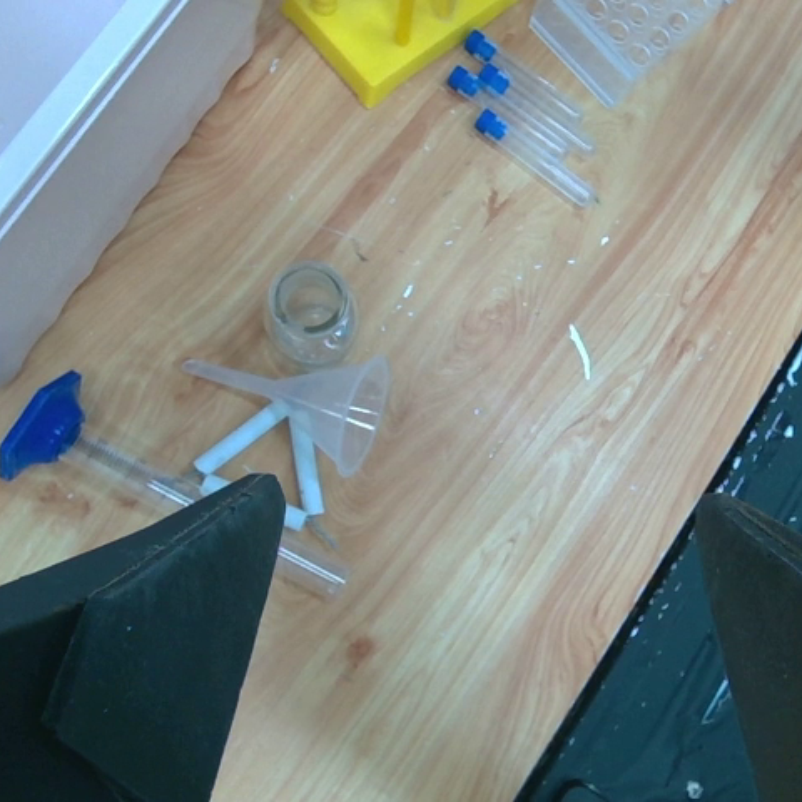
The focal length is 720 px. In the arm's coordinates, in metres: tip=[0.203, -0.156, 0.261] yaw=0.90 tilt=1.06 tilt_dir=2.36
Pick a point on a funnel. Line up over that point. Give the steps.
Funnel: at (336, 396)
Spot straight below the gripper: (402, 523)
Offset right in the picture ≈ -0.038 m
Offset up in the picture ≈ 0.062 m
Picture right, in the arm's axes = (cos(yaw), sin(yaw)) = (cos(0.90), sin(0.90)) = (0.622, 0.783)
Picture up, in the arm's axes = (-sin(yaw), cos(yaw)) = (-0.783, 0.622)
Move = offset right × picture right + offset up × picture up = -0.038 × (0.622, 0.783) + 0.062 × (-0.783, 0.622) = (-0.072, 0.009) m
Goal = tip + move = (0.203, -0.156) + (-0.072, 0.009) = (0.131, -0.147) m
Distance to move = √((-0.072)² + 0.009²) = 0.073 m
Lined up before the move (within 0.02 m)? 0.073 ≥ 0.02, so no
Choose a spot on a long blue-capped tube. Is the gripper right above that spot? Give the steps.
Long blue-capped tube: at (508, 137)
Spot straight below the gripper: (402, 523)
Offset right in the picture ≈ 0.054 m
Offset up in the picture ≈ 0.231 m
Picture right, in the arm's axes = (cos(yaw), sin(yaw)) = (cos(0.90), sin(0.90)) = (0.622, 0.783)
Picture up, in the arm's axes = (-sin(yaw), cos(yaw)) = (-0.783, 0.622)
Move = offset right × picture right + offset up × picture up = 0.054 × (0.622, 0.783) + 0.231 × (-0.783, 0.622) = (-0.147, 0.186) m
Goal = tip + move = (0.203, -0.156) + (-0.147, 0.186) = (0.056, 0.030) m
Distance to move = √((-0.147)² + 0.186²) = 0.237 m
Lined up (within 0.02 m)? 0.237 ≥ 0.02, so no
